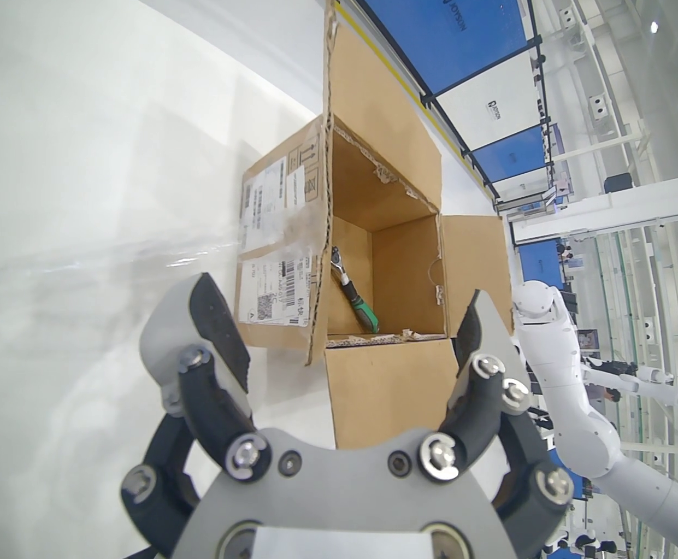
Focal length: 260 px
Which object has the greater depth, the spot at pixel (625,271) or the spot at pixel (320,408)?
The spot at pixel (625,271).
Please give distance of the spot at pixel (577,276) from the spot at pixel (99,328).
24.6 feet.
What's the depth of the spot at pixel (99,328) in this frame?
0.8 feet.
